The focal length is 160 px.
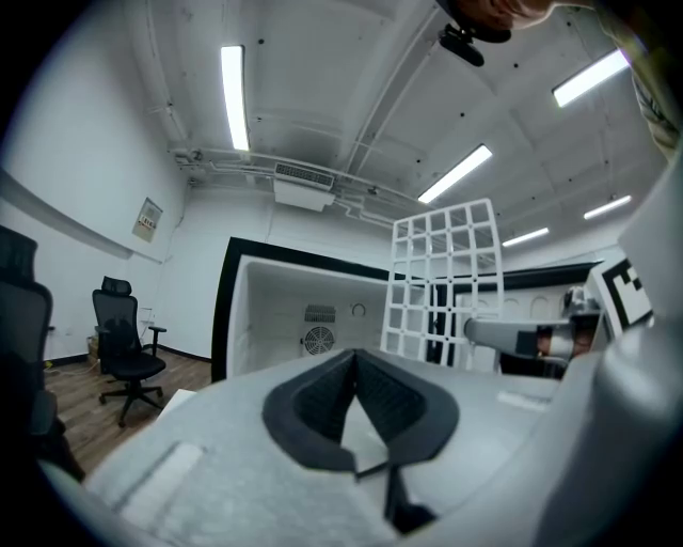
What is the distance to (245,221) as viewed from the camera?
2.41 m

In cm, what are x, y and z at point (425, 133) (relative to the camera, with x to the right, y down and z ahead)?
(113.1, -196.7, 170.1)

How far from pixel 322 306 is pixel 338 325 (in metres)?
0.07

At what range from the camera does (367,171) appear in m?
2.59

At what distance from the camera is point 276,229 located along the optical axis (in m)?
2.55

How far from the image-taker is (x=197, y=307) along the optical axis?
2.01 m

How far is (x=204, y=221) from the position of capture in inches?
85.84

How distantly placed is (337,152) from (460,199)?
2762 millimetres

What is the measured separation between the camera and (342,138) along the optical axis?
1.67 metres

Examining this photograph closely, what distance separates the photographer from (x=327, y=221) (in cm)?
284.9

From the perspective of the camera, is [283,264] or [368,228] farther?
[368,228]

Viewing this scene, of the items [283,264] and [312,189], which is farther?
[312,189]

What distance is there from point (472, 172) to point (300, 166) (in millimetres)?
2921

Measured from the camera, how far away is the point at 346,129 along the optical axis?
1.69 m

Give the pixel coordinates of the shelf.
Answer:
(444, 283)

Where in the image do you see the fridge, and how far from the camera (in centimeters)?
[276, 309], 38.7 centimeters

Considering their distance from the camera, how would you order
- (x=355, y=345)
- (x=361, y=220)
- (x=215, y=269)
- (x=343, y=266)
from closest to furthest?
(x=343, y=266), (x=355, y=345), (x=215, y=269), (x=361, y=220)

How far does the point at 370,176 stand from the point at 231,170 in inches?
94.26

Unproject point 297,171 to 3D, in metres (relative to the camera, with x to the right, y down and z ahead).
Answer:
(-0.655, -1.390, 1.953)
